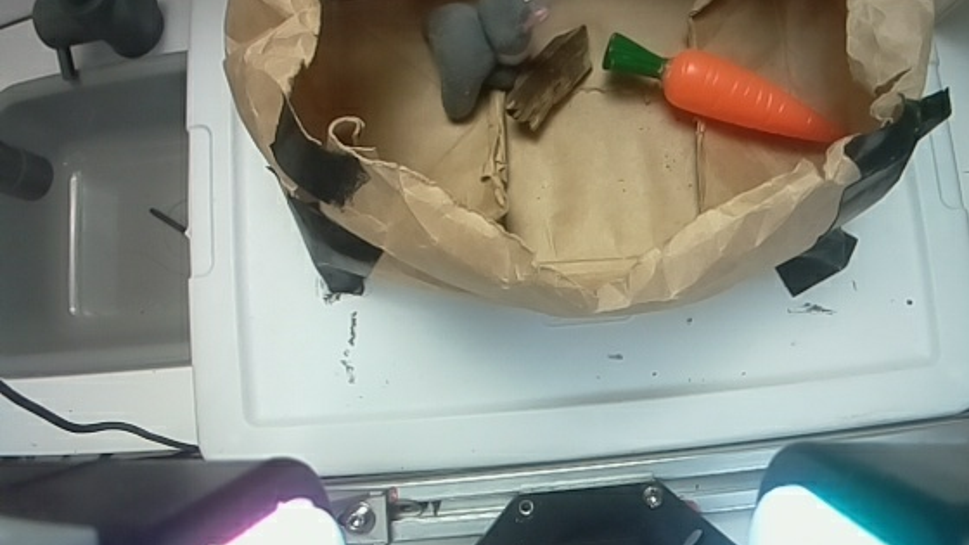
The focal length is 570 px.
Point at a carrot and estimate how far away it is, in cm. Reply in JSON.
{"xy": [750, 97], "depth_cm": 29.2}
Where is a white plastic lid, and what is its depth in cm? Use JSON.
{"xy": [606, 376], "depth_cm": 31.3}
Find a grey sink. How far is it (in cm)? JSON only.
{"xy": [89, 218], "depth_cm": 44.1}
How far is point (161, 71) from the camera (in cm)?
37.4
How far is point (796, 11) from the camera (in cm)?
29.6
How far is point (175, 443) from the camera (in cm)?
33.6
